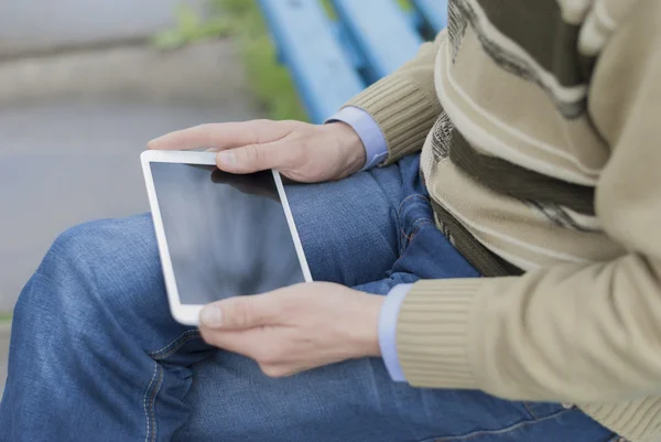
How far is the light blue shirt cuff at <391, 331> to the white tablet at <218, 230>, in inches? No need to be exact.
Around 9 inches
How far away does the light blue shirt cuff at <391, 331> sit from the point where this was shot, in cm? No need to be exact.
Around 109 centimetres
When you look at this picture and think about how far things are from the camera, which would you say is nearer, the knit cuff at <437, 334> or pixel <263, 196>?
The knit cuff at <437, 334>
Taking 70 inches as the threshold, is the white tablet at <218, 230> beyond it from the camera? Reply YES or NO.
NO
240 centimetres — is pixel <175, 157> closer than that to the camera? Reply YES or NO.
YES
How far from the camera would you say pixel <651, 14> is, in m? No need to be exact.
Around 0.94 metres
